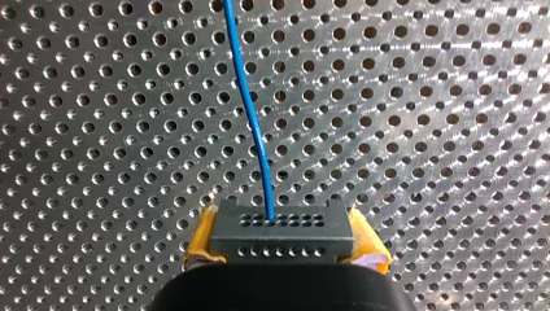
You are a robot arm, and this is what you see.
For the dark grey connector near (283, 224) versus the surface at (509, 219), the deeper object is the surface at (509, 219).
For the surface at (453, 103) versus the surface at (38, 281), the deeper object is the surface at (38, 281).
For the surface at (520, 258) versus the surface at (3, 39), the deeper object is the surface at (520, 258).
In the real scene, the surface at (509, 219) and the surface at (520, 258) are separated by 1.5 inches, point to point.
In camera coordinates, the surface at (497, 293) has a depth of 12.7 inches.
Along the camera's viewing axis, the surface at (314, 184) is 11.6 inches out.
